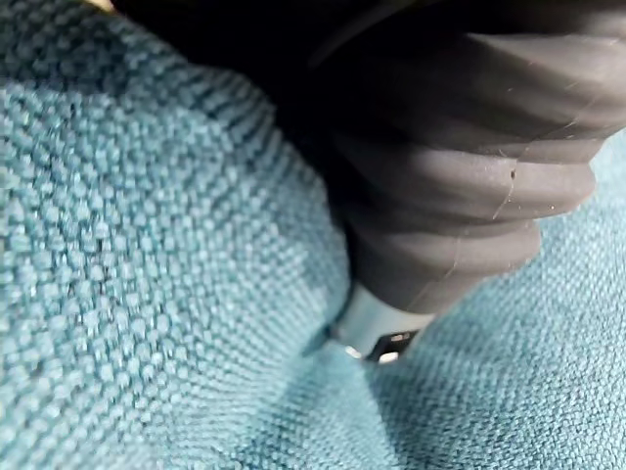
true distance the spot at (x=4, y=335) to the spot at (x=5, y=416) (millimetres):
19
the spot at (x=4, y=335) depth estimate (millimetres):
72
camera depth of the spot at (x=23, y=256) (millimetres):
74
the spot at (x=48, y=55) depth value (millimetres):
80
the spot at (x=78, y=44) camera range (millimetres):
84
